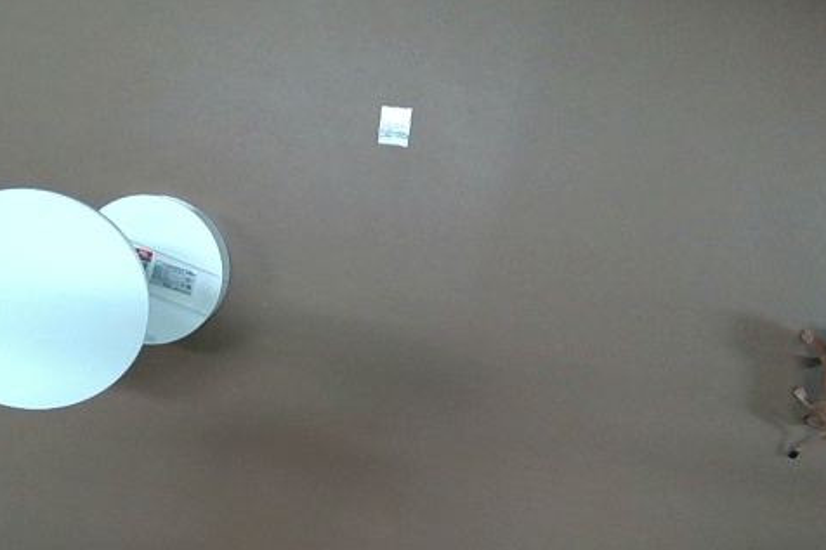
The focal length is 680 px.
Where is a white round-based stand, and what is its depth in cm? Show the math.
Position in the image: (179, 243)
Opposite edges: (151, 195), (197, 326)
Size in pixels = √((197 - 151)² + (326 - 195)²) = 139 px
Physical size ≈ 10.7 cm
Distance from the camera = focal length × physical size / size in pixels = 680 × 10.7 / 139 = 52.3 cm
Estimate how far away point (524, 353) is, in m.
0.56
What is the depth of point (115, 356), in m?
0.36
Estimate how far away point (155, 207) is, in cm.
51.3
